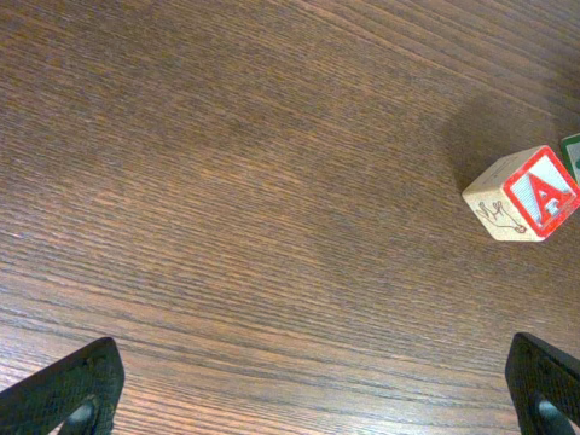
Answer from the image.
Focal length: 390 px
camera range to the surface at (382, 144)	0.180 m
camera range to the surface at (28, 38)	0.167 m
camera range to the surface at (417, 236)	0.179 m
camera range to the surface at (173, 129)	0.171 m
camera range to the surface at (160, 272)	0.167 m
